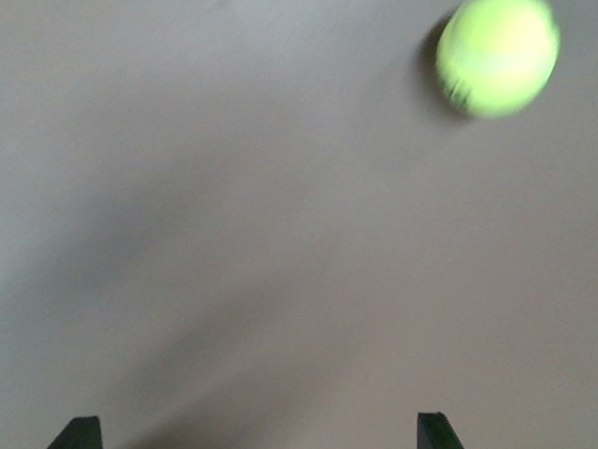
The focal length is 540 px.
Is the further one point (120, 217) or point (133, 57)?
point (120, 217)

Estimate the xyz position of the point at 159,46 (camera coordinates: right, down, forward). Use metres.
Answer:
(-0.084, -0.107, 0.321)

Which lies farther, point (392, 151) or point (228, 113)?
point (392, 151)

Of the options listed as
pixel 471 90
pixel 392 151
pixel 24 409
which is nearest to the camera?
pixel 471 90

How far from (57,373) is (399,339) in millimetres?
254

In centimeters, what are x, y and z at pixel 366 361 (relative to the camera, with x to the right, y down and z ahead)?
(5.2, 10.6, 41.2)

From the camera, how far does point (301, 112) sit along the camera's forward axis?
34.5 centimetres

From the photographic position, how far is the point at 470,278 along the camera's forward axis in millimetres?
400

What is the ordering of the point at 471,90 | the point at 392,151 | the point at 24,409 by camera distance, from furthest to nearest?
the point at 24,409 > the point at 392,151 > the point at 471,90

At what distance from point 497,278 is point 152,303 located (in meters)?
0.26

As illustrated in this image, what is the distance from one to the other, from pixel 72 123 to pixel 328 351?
0.24 metres

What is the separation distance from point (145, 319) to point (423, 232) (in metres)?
0.21

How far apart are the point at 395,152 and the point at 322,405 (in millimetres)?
205

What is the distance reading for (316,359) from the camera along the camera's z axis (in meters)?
0.41

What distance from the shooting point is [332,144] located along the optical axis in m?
0.35

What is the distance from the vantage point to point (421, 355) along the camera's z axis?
0.42 m

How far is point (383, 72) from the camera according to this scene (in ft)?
1.13

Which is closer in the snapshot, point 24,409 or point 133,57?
point 133,57

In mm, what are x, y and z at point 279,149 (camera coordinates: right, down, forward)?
(-13, -49, 351)

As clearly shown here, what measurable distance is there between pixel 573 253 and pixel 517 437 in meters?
0.17

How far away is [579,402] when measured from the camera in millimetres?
454

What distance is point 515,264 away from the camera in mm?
402

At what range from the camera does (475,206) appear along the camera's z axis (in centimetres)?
38.2
